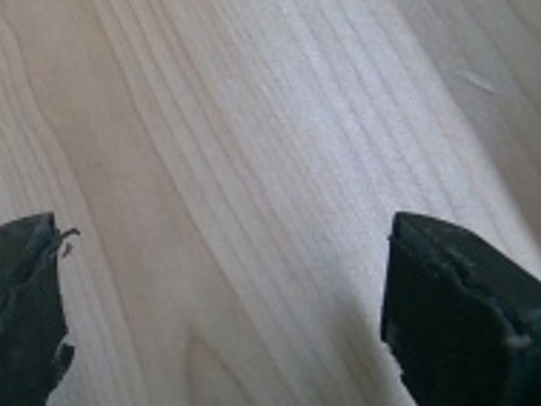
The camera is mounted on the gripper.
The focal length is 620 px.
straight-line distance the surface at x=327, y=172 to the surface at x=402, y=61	32 mm.
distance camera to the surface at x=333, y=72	149 mm.
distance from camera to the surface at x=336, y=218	137 mm.
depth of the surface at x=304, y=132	144 mm.
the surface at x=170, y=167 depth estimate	142 mm.
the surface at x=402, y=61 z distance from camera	149 mm.
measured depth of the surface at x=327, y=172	141 mm.
